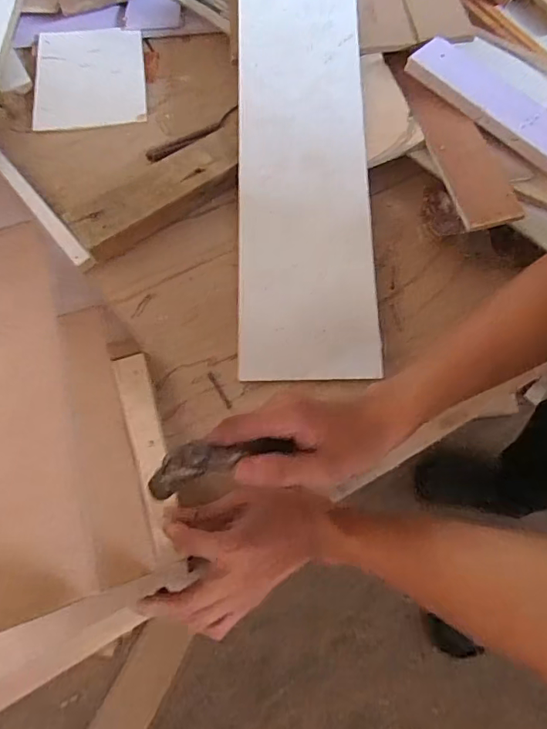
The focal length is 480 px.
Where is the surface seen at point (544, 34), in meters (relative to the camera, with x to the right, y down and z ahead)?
(0.397, -0.481, 0.624)

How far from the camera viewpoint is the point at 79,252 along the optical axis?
1.737 feet

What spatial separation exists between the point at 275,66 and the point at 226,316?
0.310 m

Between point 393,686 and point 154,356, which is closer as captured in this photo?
point 154,356

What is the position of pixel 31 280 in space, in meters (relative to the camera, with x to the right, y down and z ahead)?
(-0.130, -0.047, 0.252)

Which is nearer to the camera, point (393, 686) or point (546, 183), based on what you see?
point (546, 183)

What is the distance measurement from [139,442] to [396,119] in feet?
1.495

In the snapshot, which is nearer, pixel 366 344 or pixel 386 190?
pixel 366 344

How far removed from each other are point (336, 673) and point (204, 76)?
115.8cm

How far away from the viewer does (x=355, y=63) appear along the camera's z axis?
53.8cm

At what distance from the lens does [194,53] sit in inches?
24.75

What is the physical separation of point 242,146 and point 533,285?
0.338 meters

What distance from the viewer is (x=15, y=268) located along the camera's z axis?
0.254 m

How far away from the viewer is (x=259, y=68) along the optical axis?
52.5cm

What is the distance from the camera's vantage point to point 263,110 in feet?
1.710

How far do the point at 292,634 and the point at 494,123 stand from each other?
1075mm

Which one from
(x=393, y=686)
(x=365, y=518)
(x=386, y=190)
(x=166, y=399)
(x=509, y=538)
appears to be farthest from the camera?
(x=393, y=686)

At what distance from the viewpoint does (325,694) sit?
1099 millimetres

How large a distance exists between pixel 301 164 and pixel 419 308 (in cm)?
21.1

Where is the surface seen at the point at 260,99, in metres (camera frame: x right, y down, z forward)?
(-0.015, -0.317, 0.523)

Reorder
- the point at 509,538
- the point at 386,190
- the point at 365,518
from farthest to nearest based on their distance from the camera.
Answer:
the point at 386,190
the point at 365,518
the point at 509,538

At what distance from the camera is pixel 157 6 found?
0.635 m

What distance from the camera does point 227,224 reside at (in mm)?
555
